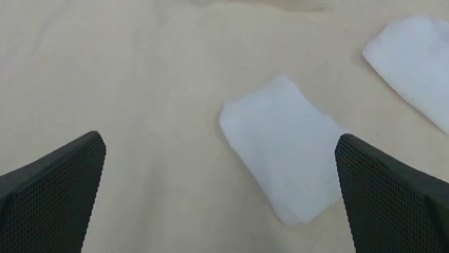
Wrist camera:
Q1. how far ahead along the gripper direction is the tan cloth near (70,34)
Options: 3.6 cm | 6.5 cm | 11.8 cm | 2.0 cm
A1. 11.8 cm

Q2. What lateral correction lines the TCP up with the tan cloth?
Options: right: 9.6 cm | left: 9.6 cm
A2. left: 9.6 cm

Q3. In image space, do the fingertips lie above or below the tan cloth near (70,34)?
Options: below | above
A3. below

